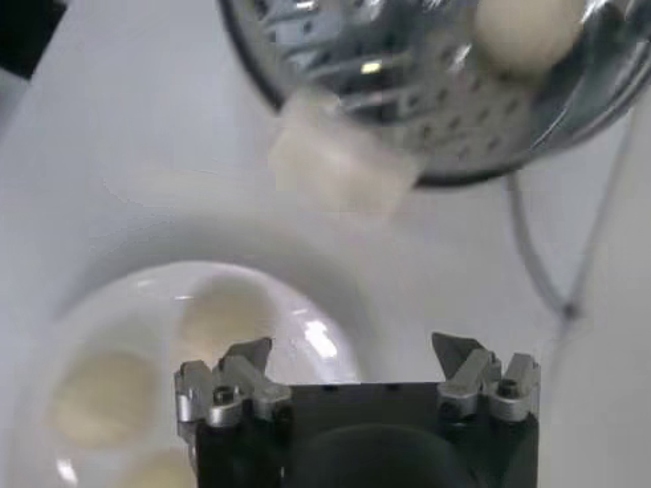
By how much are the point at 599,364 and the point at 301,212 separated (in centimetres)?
37.7

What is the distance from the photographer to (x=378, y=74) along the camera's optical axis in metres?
0.31

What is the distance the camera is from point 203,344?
41.3 cm

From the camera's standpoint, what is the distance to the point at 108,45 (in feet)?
1.39

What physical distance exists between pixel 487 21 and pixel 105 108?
1.129 ft

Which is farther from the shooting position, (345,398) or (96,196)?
(96,196)

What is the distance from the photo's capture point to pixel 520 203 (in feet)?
1.57

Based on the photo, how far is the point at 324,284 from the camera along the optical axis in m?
0.44

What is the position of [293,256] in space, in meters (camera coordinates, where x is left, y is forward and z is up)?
(0.031, 0.439, -0.013)

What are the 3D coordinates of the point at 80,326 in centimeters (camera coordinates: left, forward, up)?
(21.3, 38.4, -7.2)

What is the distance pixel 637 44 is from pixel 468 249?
238mm

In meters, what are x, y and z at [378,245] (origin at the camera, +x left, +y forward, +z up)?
(-0.055, 0.453, -0.002)

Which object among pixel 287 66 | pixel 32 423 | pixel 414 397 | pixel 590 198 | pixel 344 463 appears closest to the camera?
pixel 344 463

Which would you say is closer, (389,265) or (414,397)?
(414,397)

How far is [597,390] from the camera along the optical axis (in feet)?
1.56

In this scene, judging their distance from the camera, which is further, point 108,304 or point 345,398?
point 108,304

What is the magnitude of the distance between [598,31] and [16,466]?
1.866 ft

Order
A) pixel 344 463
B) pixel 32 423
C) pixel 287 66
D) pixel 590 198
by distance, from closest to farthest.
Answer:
pixel 344 463, pixel 287 66, pixel 32 423, pixel 590 198

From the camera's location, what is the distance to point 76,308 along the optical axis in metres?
0.38

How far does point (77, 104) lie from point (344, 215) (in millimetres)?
273

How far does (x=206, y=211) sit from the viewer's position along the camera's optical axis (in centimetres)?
42.9

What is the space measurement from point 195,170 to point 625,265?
1.602 feet

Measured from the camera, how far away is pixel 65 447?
0.39 m
